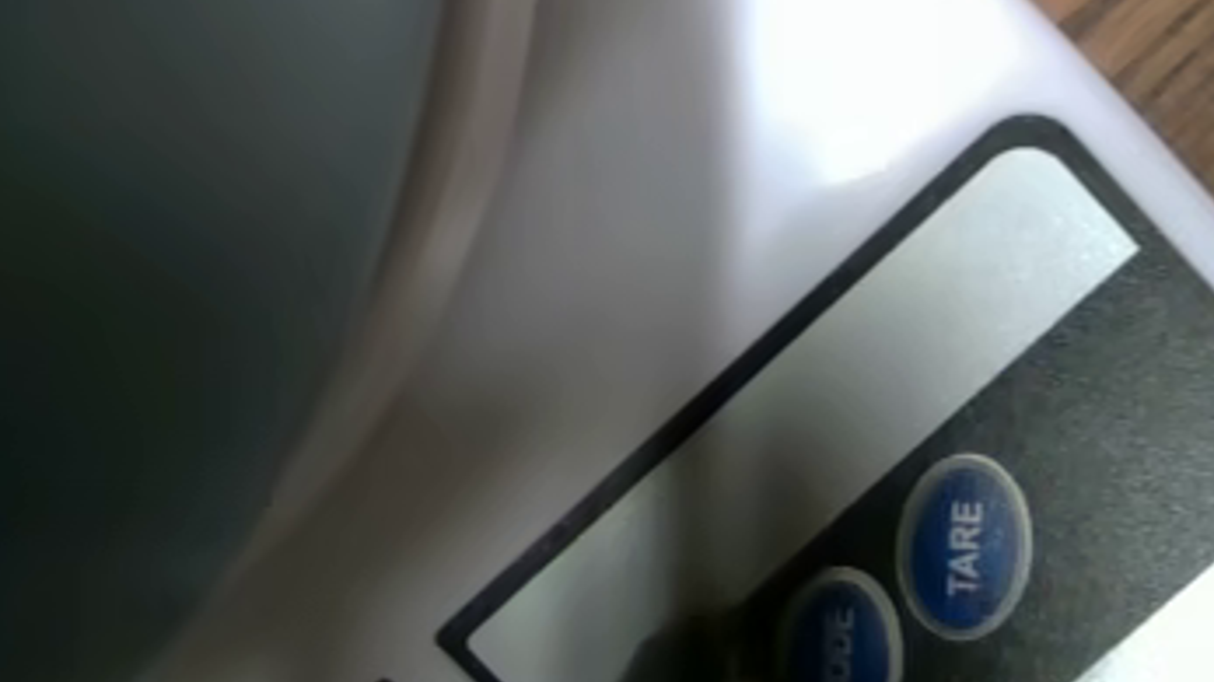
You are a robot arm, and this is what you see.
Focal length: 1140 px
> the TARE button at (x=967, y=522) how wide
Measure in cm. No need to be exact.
1 centimeter
